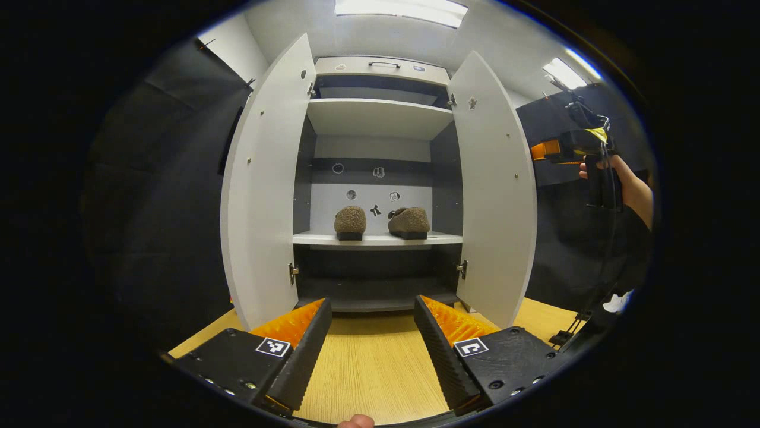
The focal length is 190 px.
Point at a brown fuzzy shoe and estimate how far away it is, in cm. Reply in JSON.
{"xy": [349, 224], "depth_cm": 41.3}
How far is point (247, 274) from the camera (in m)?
0.215
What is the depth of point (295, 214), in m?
0.527
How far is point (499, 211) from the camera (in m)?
0.352
